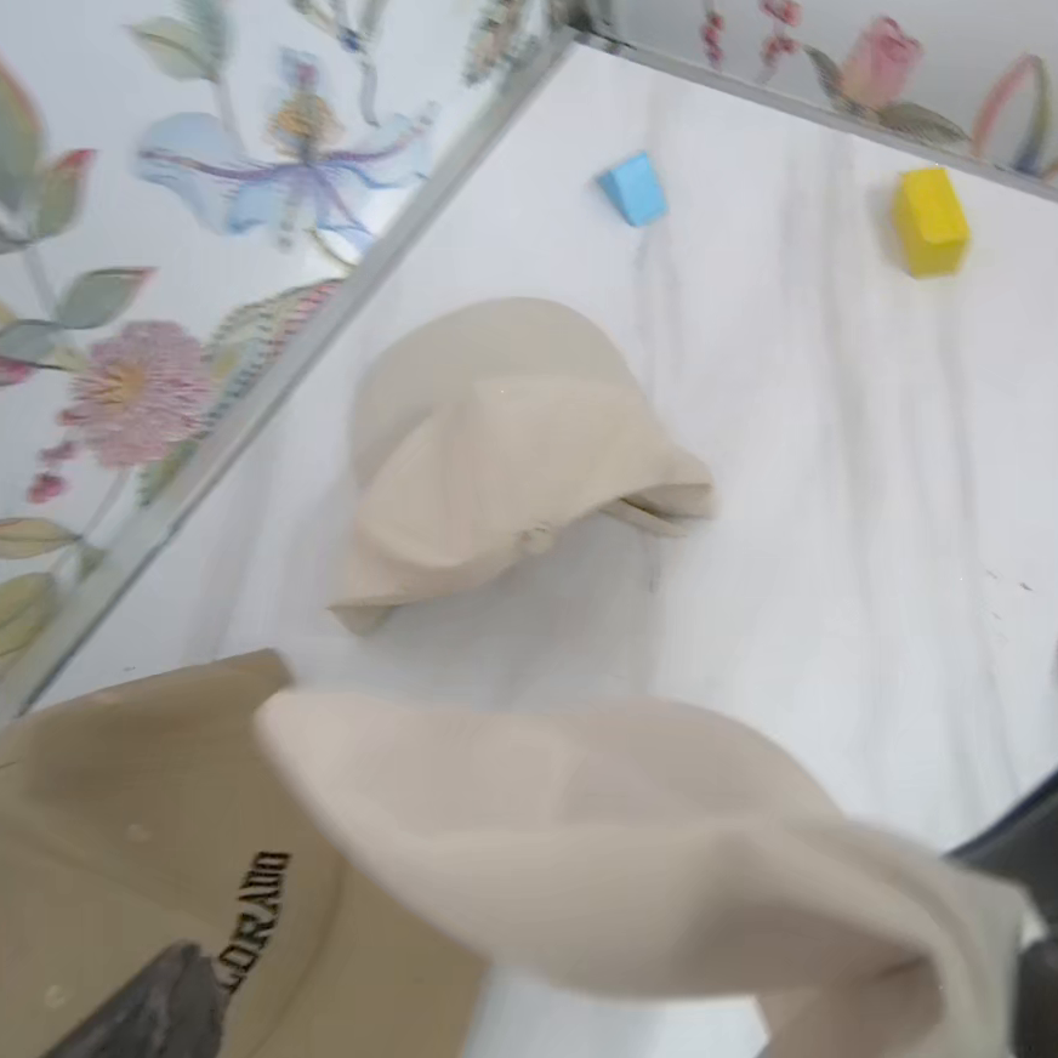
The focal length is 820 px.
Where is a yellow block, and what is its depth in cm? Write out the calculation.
Pixel: (931, 222)
Edge pixels: (913, 172), (946, 273)
Size in the image = √((946 - 913)² + (273 - 172)²) = 106 px
Actual size ≈ 6.5 cm
Distance = focal length · actual size / size in the image = 820 · 6.5 / 106 = 50.3 cm
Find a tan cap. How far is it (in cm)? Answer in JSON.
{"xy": [130, 834], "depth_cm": 31.9}
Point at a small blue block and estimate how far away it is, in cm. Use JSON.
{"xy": [631, 181], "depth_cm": 55.3}
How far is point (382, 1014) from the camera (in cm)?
35.4
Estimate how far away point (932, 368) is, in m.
0.500
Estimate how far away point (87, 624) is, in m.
0.469
